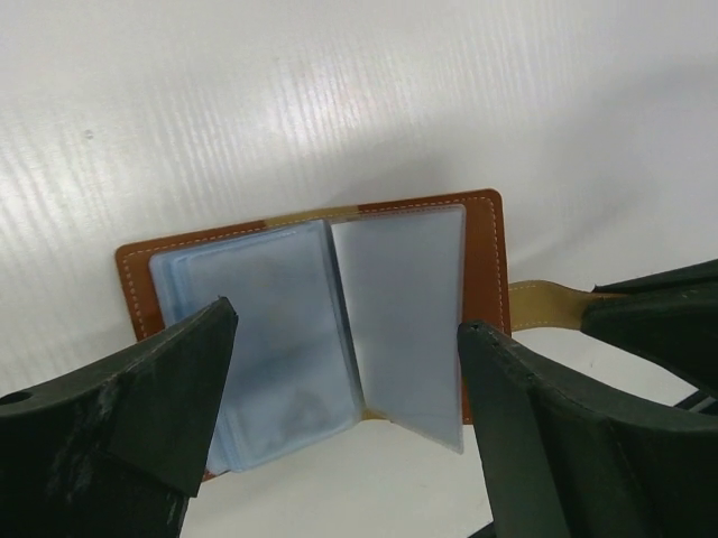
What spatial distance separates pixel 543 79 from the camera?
229 millimetres

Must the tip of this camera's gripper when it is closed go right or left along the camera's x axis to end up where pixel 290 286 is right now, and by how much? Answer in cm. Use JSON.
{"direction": "left", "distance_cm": 2.3}

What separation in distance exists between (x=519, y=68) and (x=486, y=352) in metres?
0.170

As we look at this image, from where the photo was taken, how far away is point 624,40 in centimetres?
24.7

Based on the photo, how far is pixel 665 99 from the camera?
0.267 meters

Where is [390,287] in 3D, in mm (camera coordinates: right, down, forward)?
(12, 5, 175)

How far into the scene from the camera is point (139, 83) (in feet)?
0.523

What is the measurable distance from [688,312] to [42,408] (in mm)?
169

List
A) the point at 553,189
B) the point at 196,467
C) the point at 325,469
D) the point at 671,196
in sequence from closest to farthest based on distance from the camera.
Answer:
the point at 196,467 < the point at 325,469 < the point at 553,189 < the point at 671,196

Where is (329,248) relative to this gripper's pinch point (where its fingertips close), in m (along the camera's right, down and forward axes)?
(-0.007, -0.030, 0.037)

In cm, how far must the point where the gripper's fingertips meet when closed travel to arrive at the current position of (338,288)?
4.2

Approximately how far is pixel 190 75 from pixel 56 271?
0.288 feet

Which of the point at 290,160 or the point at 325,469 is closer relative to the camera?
the point at 290,160

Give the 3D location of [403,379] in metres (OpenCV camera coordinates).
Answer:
(0.017, 0.043, 0.180)

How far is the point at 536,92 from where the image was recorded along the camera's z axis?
0.228 m

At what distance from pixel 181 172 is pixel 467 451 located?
20.7cm

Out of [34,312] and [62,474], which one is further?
[34,312]

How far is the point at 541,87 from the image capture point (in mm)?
229

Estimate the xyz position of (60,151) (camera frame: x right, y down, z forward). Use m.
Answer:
(-0.106, -0.043, 0.153)

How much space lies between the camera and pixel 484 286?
169 millimetres

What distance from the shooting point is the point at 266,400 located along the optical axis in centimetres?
18.4

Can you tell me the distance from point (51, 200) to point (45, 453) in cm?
12.3

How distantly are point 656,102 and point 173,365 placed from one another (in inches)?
11.95

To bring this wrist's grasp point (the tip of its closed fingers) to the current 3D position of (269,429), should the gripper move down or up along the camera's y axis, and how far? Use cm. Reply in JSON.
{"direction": "down", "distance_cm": 4.7}

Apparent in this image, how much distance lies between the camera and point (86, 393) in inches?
3.14

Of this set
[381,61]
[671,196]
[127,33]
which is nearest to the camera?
[127,33]

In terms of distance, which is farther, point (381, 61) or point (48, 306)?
point (381, 61)
